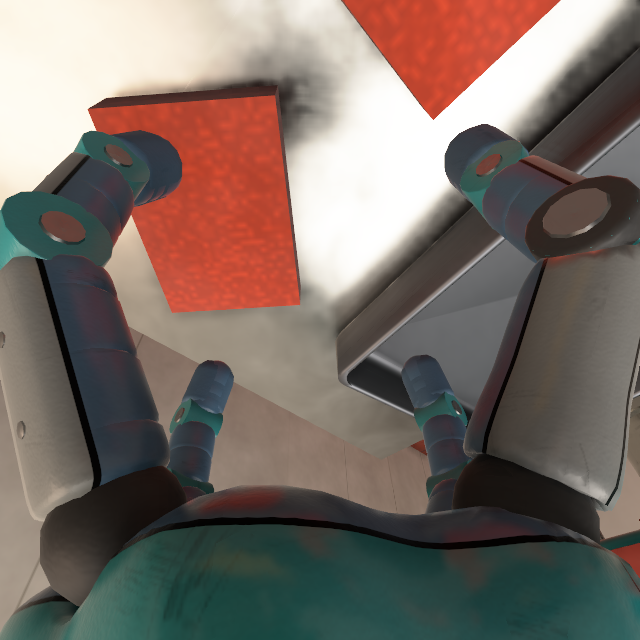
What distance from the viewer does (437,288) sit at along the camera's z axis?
183mm

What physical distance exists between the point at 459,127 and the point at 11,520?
38.03 inches

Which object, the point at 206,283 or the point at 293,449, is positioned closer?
the point at 206,283

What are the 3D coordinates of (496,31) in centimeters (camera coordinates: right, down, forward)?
(6.0, -9.8, 13.0)

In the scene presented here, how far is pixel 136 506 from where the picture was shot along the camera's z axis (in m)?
0.043

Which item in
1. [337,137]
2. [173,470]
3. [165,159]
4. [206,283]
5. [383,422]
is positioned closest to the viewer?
[165,159]

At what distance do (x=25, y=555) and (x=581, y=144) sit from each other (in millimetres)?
992

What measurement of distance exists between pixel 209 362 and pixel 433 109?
0.422 feet

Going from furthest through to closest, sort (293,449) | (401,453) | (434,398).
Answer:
(401,453), (293,449), (434,398)

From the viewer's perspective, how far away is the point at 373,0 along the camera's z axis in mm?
124

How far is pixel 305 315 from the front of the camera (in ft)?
0.777

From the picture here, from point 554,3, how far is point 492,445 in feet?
0.504

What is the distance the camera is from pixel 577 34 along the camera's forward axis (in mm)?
146

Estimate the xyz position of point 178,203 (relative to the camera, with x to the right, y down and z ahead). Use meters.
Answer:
(-0.062, -0.051, 0.168)

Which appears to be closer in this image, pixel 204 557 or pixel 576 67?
pixel 204 557

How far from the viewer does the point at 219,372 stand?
145mm

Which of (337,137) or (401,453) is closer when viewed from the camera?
(337,137)

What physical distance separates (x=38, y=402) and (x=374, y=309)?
188 millimetres

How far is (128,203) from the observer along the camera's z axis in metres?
0.075

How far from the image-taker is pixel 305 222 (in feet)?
0.641

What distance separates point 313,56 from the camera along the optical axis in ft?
0.488

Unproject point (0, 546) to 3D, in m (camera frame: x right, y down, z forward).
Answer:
(-0.576, 0.408, 0.693)

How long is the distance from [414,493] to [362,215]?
183.4 cm
